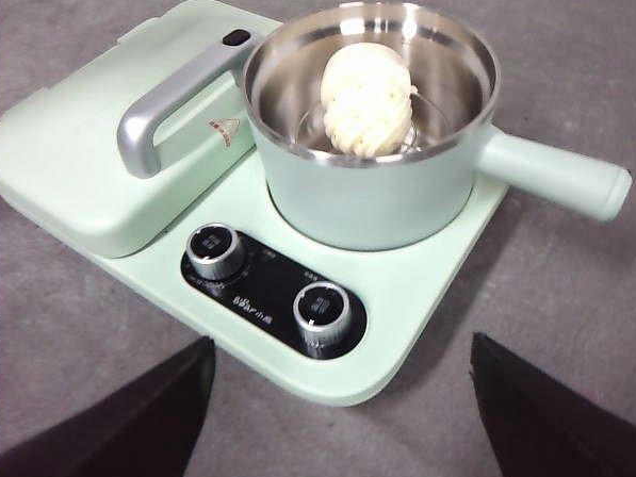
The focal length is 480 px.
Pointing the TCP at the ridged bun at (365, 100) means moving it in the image up.
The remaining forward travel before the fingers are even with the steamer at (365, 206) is seventeen centimetres.
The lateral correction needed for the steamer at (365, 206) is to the right.
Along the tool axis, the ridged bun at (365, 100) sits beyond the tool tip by twenty-one centimetres.
